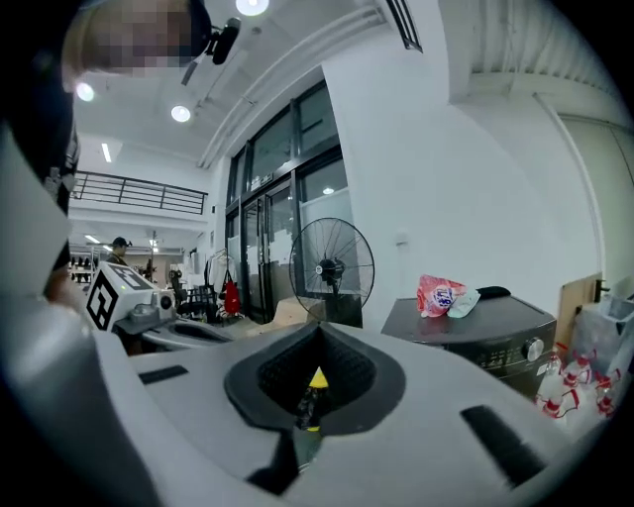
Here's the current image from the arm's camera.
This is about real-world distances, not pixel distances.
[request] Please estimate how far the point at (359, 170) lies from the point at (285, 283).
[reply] approx. 184.5cm
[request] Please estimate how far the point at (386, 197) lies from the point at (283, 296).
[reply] approx. 199.7cm
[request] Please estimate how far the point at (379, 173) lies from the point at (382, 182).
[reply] approx. 9.1cm
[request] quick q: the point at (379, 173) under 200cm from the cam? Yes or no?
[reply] yes
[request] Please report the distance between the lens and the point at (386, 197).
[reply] approx. 113.6cm
